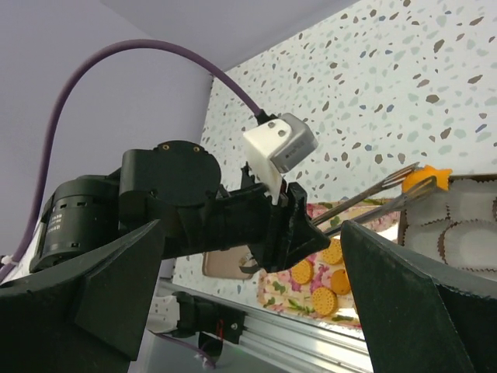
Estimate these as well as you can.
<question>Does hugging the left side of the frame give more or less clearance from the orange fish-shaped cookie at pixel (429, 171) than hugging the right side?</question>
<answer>More.</answer>
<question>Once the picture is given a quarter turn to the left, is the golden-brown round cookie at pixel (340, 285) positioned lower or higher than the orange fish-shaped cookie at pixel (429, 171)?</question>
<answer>Lower.</answer>
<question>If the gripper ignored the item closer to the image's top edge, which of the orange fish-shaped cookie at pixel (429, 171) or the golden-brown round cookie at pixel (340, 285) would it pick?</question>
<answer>The golden-brown round cookie.</answer>
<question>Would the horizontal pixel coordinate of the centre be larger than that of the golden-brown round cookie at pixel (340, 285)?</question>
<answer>No.</answer>
